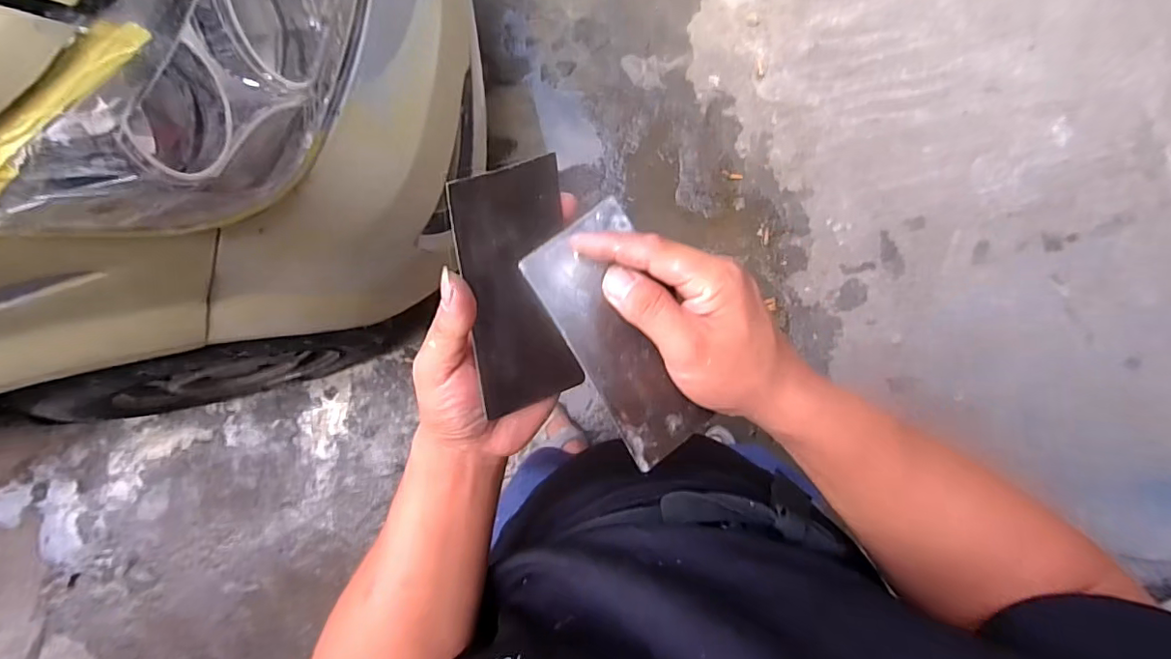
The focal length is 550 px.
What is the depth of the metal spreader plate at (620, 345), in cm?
29.9
